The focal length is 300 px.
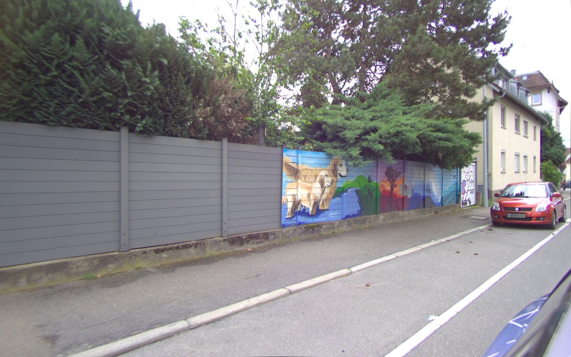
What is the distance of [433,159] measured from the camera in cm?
1121

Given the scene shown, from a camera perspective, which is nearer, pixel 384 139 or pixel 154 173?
pixel 154 173

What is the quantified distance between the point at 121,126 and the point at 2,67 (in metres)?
1.45

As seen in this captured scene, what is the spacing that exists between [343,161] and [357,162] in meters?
0.63

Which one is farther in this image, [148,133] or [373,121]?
[373,121]

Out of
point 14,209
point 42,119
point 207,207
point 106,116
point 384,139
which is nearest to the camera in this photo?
point 14,209

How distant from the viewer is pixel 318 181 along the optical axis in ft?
25.2

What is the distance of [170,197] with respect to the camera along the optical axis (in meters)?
5.10

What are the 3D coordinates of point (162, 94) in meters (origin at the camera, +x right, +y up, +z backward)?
(-1.99, 1.30, -4.94)

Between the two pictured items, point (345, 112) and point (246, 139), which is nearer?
point (246, 139)

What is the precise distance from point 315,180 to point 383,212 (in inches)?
131

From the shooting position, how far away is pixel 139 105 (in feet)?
15.1

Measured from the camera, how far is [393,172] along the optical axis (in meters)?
10.2

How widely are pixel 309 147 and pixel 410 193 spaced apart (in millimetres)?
5121

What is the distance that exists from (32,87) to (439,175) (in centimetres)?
1345

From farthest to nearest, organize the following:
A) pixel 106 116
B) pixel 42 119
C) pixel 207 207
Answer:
pixel 207 207
pixel 106 116
pixel 42 119

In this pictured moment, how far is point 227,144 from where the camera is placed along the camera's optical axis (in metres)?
5.84

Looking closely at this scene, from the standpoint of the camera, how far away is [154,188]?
16.2 feet

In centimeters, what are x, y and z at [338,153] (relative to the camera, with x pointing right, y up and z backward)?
(149, 55, -776)

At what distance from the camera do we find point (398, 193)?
411 inches

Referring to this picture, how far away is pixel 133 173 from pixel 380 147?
18.7ft

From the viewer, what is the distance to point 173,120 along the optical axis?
5247mm

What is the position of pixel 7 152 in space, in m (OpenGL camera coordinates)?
(-3.50, 0.27, -3.77)
